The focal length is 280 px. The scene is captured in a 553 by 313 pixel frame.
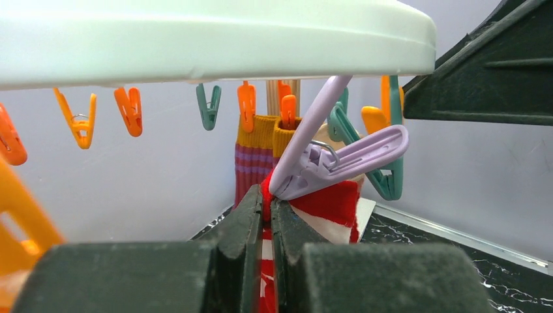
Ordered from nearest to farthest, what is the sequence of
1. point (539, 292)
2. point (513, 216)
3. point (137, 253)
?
point (137, 253) < point (539, 292) < point (513, 216)

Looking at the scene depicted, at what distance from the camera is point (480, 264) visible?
0.54 metres

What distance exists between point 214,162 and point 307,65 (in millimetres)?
652

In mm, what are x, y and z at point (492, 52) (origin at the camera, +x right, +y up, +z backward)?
(91, 44, -114)

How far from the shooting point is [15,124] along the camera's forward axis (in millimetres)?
394

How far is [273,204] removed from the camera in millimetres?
117

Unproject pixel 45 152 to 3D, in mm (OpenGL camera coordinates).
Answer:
(-349, 10, -430)

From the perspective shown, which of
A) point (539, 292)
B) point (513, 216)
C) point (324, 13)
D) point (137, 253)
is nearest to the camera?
point (137, 253)

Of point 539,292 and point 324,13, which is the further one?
point 539,292

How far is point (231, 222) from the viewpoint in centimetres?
9.4

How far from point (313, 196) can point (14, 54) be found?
0.378 ft

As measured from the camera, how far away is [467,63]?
0.390ft

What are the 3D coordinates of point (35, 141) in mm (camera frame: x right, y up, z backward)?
(-353, 27, -416)

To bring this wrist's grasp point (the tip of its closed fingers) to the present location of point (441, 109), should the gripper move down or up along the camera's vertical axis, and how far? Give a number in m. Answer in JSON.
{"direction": "up", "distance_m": 0.040}

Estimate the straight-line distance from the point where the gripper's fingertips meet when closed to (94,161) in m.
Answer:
0.46

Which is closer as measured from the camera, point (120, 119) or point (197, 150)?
point (120, 119)

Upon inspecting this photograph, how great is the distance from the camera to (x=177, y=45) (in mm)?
56

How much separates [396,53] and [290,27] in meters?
0.04

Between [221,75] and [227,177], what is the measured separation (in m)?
0.69

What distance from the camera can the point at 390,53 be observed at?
80 mm

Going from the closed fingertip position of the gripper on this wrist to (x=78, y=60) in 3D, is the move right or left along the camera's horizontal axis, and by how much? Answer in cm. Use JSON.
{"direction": "left", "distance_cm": 3.3}

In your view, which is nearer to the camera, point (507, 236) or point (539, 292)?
point (539, 292)

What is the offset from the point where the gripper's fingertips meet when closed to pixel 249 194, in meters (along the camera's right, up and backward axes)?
(-0.008, 0.002, 0.020)

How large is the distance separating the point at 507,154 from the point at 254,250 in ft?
2.04

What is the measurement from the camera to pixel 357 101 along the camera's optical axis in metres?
0.66

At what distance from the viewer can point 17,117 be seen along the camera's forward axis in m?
0.39

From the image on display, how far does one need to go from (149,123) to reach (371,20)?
21.44 inches
